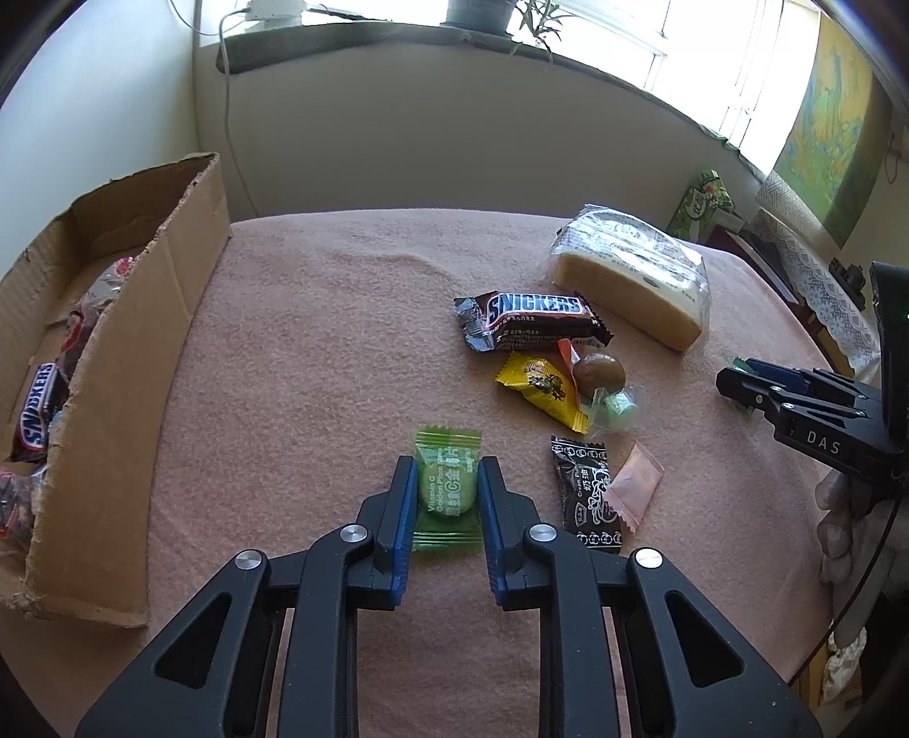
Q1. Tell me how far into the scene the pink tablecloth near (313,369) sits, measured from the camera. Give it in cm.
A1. 14.2

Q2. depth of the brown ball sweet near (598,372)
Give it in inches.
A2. 5.9

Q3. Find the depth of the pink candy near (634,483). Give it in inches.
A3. 4.9

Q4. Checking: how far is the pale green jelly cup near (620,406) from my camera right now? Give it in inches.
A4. 5.5

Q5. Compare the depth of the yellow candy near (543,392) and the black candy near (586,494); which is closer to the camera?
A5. black candy

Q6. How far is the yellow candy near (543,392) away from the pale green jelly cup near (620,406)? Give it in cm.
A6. 3.6

